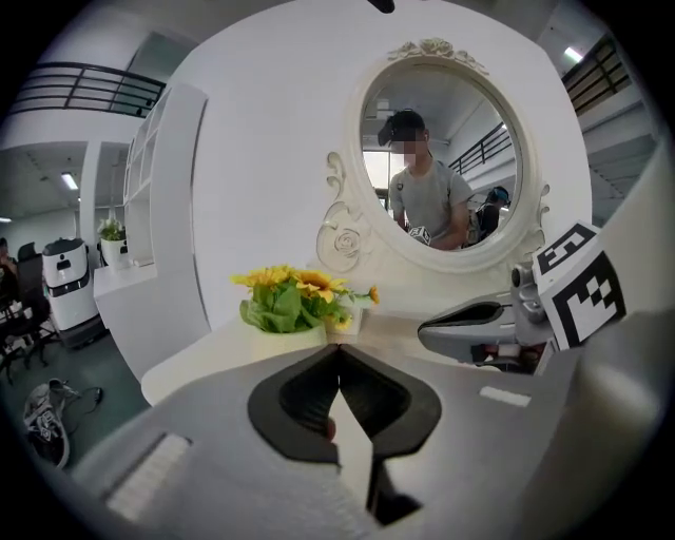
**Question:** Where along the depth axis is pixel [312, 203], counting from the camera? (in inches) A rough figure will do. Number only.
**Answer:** 16

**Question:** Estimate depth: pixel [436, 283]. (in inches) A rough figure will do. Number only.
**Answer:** 14

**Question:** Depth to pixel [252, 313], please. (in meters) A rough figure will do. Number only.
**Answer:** 0.21

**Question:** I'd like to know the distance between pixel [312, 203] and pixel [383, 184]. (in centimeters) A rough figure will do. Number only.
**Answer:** 19

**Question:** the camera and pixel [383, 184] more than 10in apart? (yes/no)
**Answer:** yes

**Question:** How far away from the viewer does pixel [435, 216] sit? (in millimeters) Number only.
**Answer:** 348

